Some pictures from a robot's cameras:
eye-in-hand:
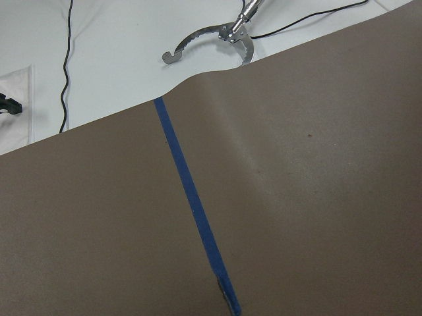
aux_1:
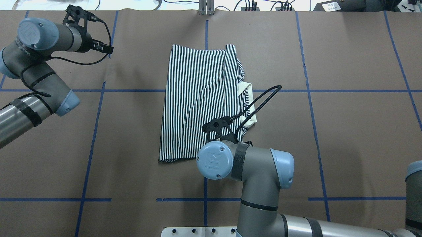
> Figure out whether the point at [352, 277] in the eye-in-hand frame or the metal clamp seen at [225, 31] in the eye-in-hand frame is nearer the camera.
The point at [352, 277] in the eye-in-hand frame.
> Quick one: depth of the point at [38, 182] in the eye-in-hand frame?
Around 0.307 m.
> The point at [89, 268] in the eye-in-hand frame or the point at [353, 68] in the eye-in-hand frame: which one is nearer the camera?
The point at [89, 268] in the eye-in-hand frame.
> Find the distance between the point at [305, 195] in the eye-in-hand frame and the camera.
Around 0.256 m.
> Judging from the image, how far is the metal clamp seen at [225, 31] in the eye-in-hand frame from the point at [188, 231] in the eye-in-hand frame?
Around 0.384 m.
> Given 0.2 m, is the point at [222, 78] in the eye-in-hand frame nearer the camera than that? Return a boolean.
False
